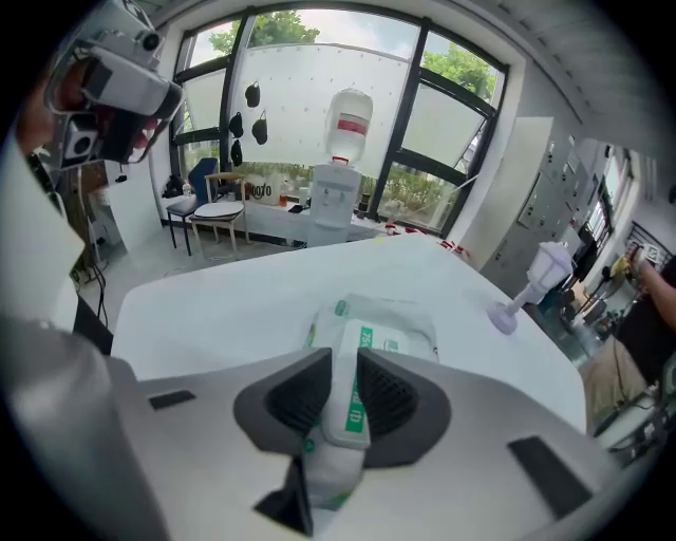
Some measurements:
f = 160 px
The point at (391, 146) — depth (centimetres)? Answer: 119.3 centimetres.
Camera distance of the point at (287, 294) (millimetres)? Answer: 200 millimetres.
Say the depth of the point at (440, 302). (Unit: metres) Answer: 0.249 metres.
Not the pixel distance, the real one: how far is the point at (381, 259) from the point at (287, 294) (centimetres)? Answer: 19.6 centimetres.
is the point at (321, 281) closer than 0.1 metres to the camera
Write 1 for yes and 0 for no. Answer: 0
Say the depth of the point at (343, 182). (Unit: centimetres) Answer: 95.1 centimetres.
